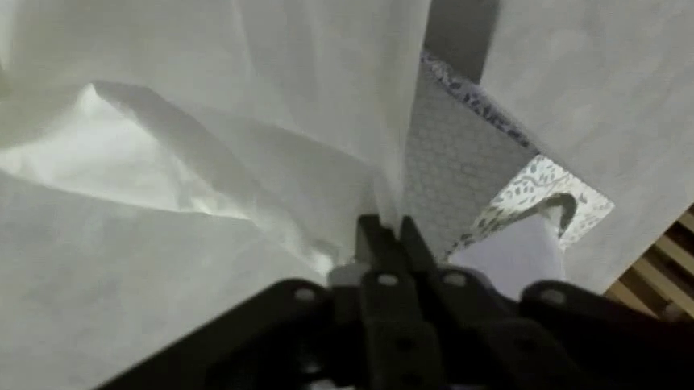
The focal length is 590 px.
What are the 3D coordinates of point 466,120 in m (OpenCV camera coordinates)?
(0.061, -0.039, 0.317)

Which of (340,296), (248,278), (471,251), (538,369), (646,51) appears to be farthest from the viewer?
(646,51)

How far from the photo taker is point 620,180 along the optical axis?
0.671 metres

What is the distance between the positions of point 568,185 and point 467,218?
60mm

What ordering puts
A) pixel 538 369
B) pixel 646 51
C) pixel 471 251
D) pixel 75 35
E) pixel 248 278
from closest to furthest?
pixel 538 369 < pixel 75 35 < pixel 471 251 < pixel 248 278 < pixel 646 51

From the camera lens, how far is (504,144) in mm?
301

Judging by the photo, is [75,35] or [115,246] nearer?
[75,35]

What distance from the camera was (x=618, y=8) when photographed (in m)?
0.460

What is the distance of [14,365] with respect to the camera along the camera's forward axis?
0.405 m

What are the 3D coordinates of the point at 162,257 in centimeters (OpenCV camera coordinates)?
(-12.9, 4.4, 40.4)

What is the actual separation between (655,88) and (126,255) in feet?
1.583

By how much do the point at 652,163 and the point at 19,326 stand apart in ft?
2.082

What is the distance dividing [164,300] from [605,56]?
0.395m

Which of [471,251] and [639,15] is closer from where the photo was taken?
[471,251]

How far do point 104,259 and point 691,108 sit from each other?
57.6 centimetres

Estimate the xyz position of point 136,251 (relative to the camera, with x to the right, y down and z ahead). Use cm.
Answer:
(-14.1, 3.8, 38.6)

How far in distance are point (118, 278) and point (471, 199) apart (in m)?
0.244

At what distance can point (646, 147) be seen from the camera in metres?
0.646

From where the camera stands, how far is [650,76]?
21.64 inches

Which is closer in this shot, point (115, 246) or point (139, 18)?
point (139, 18)

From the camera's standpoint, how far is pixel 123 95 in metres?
0.217

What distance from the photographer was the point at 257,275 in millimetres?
471

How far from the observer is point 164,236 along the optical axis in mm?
390
